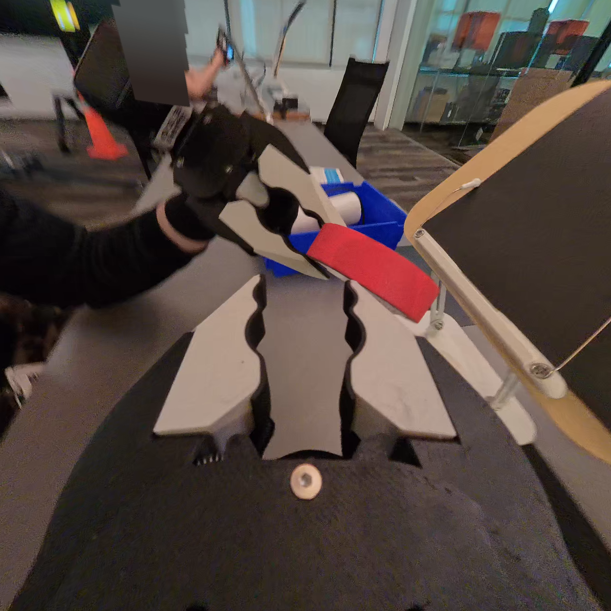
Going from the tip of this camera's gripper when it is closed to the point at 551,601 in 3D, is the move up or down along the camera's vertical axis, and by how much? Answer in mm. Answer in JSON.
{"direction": "down", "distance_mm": 58}

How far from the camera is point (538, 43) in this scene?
358.8 centimetres

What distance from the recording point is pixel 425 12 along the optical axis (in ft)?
11.803

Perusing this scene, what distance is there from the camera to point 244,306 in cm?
10.6

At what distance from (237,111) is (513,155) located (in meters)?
1.861

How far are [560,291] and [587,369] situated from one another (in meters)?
0.065

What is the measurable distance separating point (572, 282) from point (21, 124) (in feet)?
18.756

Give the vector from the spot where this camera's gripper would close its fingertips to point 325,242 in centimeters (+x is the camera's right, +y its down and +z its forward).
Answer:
(1.2, -2.5, 1.0)

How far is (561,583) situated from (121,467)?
82 mm

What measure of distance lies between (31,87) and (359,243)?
18.293 ft

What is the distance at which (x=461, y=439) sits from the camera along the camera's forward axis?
2.40 inches

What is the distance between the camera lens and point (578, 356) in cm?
18.7

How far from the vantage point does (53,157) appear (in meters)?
2.840

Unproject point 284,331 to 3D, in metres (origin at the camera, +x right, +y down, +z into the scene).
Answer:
(-0.035, 0.043, 0.420)

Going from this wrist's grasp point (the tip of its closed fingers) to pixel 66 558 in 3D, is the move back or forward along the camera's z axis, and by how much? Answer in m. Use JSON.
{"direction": "back", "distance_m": 0.109}

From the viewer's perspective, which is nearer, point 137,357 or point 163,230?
point 163,230

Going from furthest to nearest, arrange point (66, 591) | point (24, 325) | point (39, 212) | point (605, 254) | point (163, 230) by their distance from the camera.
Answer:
1. point (24, 325)
2. point (39, 212)
3. point (163, 230)
4. point (605, 254)
5. point (66, 591)

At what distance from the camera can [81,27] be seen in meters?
2.427

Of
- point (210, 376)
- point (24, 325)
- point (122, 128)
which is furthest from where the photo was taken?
point (24, 325)

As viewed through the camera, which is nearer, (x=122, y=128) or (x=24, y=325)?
(x=122, y=128)

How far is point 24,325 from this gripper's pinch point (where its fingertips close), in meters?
0.510

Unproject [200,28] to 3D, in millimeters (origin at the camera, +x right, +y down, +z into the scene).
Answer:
(-1453, -3821, 3540)

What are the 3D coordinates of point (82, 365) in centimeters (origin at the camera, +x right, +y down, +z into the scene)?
(-31.1, 8.4, 35.8)

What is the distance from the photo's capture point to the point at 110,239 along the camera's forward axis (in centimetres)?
34.9

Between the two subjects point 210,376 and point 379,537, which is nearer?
point 379,537

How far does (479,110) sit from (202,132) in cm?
552.8

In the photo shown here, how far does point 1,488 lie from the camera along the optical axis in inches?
10.19
